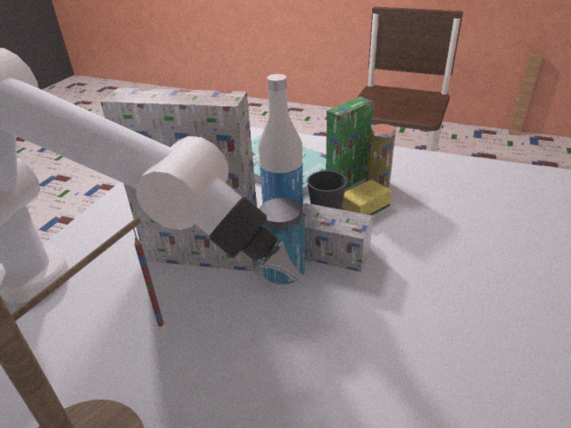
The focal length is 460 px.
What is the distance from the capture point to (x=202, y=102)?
645mm

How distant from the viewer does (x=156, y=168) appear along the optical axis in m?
0.555

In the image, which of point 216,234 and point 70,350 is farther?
point 70,350

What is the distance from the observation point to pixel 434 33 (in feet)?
7.261

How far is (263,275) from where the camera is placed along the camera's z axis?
2.582ft

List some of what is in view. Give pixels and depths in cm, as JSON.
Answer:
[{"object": "cup", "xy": [326, 184], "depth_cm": 90.5}, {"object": "box", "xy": [336, 236], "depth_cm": 77.1}, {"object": "jar", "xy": [286, 231], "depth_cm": 71.1}, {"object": "pencil", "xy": [149, 285], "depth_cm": 51.4}]

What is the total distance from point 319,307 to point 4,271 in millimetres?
529

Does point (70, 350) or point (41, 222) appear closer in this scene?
point (70, 350)

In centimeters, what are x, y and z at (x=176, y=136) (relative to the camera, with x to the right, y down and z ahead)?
(-15.9, -11.2, 67.4)

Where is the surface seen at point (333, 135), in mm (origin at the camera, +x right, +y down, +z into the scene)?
(96, -157, 931)

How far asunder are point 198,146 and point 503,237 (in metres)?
0.590

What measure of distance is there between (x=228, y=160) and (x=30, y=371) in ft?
1.214

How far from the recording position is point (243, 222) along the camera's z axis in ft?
1.910

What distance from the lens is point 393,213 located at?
36.66 inches

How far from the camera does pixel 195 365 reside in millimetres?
655

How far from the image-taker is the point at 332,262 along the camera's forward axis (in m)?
0.807

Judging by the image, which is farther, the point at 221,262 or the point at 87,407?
the point at 221,262

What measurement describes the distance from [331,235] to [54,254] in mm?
482
